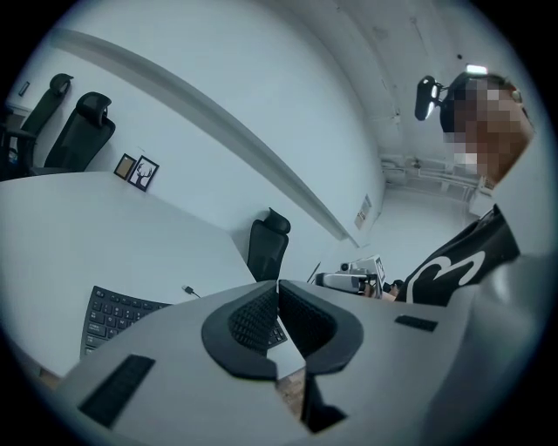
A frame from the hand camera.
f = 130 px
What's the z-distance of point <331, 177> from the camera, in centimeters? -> 133.3 centimeters
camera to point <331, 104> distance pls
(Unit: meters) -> 1.067 meters
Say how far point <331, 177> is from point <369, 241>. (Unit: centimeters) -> 187.4 centimeters
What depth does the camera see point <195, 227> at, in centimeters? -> 71.0 centimeters
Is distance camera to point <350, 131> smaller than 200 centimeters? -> Yes
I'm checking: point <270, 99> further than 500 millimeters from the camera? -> Yes
